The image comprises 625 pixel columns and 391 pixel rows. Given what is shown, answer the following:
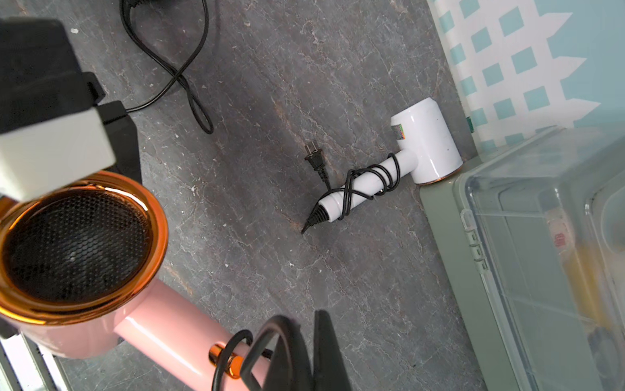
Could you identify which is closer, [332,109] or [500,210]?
[500,210]

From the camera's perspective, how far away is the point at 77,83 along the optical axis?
85 mm

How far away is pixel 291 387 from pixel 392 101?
1.527ft

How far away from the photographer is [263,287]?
0.398m

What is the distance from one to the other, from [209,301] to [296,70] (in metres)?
0.343

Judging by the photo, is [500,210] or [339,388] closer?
[339,388]

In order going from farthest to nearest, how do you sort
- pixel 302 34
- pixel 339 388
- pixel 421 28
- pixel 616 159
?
1. pixel 421 28
2. pixel 302 34
3. pixel 616 159
4. pixel 339 388

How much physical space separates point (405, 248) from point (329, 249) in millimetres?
137

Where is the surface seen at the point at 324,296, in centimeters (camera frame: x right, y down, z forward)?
(1.8, 14.5, 42.6)

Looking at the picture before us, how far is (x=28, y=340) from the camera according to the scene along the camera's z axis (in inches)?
12.28

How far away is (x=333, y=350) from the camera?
79 mm

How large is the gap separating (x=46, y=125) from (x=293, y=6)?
42.6 centimetres

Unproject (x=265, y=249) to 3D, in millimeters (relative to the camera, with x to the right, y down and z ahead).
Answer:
(-70, 73, 399)

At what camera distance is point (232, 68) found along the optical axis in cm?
38.6

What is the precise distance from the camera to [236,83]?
0.388 metres

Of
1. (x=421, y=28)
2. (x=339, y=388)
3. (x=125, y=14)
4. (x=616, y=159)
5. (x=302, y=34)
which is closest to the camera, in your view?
(x=339, y=388)

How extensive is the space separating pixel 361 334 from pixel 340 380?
0.415 metres

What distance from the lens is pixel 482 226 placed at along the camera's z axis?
14.41 inches

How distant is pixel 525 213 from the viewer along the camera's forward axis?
0.316 meters

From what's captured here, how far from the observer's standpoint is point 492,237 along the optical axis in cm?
36.0

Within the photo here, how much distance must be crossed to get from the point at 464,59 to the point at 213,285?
57.3cm

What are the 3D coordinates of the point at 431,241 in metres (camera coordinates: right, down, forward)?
(0.208, 0.074, 0.487)

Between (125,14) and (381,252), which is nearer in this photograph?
(125,14)
